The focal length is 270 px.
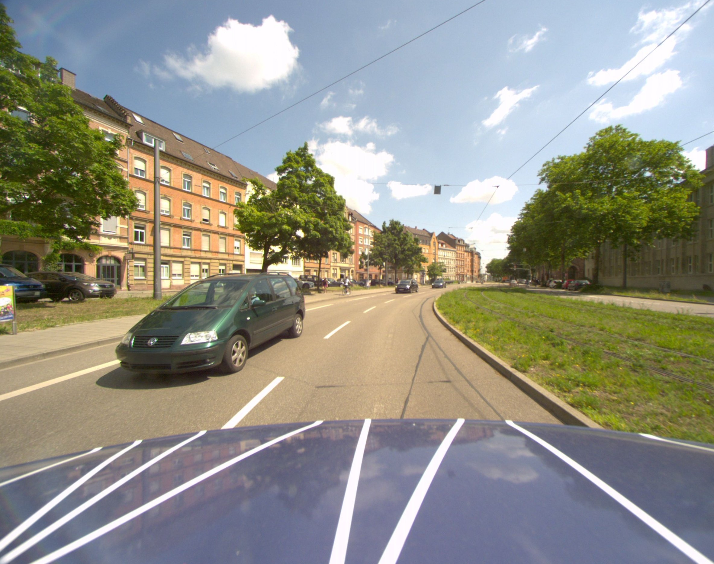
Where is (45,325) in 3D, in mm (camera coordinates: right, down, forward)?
(-9879, 1374, 9187)

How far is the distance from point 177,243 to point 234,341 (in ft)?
107

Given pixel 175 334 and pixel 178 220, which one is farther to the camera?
pixel 178 220

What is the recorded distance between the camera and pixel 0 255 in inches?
807

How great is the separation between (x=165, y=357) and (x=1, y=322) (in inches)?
255

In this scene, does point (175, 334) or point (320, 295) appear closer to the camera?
point (175, 334)

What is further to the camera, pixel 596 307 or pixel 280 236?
pixel 280 236

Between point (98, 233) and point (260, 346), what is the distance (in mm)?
14923

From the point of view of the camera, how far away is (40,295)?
13100mm

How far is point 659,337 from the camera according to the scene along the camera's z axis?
21.6 feet

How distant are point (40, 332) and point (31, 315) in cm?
415

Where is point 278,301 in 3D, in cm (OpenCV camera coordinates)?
(-201, 51, 718)

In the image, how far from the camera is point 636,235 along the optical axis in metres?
23.7

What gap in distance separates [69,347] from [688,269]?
166 ft

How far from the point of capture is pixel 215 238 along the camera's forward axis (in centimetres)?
3586

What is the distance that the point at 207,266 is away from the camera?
3517cm

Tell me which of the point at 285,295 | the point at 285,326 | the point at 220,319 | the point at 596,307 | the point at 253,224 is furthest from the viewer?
the point at 253,224

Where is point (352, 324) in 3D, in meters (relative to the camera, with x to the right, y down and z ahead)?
(-0.17, 1.60, 10.34)

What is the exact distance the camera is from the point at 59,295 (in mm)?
14736

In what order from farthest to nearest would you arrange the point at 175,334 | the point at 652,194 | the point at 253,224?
the point at 652,194, the point at 253,224, the point at 175,334

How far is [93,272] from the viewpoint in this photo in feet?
83.2

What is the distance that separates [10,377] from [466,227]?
77.6ft

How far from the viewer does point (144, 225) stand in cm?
2899
